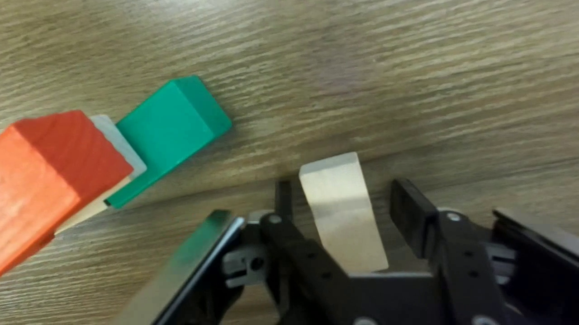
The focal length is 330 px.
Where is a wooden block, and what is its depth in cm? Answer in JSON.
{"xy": [346, 211], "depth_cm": 15.9}
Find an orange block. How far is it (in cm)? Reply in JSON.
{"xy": [68, 159], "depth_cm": 10.4}
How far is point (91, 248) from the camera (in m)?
0.20
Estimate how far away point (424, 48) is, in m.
0.15
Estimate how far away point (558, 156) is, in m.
0.16
